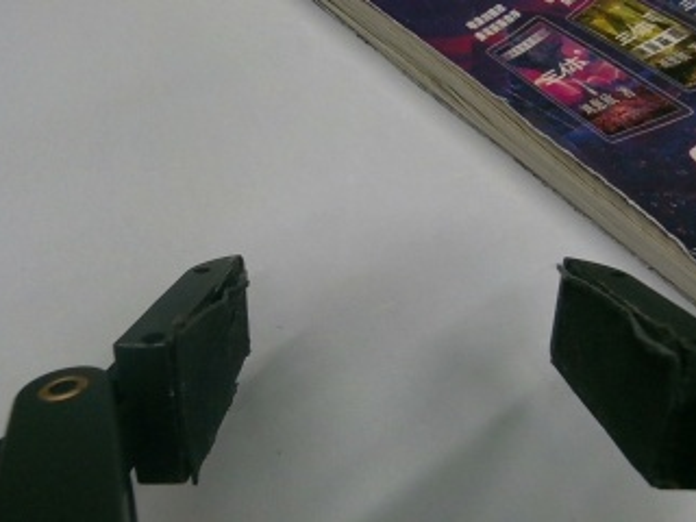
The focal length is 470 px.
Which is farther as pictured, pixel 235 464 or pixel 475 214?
pixel 475 214

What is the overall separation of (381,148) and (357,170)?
13mm

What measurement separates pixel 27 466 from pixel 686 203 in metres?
0.162

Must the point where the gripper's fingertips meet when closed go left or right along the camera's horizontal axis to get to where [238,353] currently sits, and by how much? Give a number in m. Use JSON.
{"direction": "left", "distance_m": 0.032}

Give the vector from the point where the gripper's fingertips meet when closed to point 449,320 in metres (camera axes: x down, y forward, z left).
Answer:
(0.008, 0.006, -0.014)

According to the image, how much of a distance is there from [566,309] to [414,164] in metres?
0.076

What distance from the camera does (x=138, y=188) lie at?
0.455 feet

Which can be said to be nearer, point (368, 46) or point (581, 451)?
point (581, 451)

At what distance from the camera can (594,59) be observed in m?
0.174

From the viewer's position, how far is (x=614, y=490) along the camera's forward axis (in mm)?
99

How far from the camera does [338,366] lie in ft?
0.365

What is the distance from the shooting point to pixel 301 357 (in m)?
0.112

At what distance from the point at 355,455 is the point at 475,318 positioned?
0.045 meters

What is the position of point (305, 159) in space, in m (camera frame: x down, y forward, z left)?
(-0.032, 0.148, 0.013)

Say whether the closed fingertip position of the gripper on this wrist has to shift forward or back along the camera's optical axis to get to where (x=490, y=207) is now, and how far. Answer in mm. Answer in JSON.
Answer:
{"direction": "forward", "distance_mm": 28}

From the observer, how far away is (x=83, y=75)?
0.544 feet

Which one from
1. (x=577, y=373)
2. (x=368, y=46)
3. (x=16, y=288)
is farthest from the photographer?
(x=368, y=46)

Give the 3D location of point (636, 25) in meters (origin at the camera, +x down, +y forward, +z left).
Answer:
(-0.096, 0.189, -0.118)

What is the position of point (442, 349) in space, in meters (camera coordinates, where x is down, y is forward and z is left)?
(0.022, 0.115, -0.023)

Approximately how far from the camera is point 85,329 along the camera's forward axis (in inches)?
4.47

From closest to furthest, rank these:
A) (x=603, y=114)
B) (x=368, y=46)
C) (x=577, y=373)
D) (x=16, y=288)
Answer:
(x=577, y=373), (x=16, y=288), (x=603, y=114), (x=368, y=46)

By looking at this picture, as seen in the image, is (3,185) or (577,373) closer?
(577,373)

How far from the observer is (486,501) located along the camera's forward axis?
3.80 inches

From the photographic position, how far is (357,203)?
13.9 centimetres

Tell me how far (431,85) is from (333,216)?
0.068 metres

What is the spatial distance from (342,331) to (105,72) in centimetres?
13.0

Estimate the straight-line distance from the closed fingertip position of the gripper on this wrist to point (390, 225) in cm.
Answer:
2.9
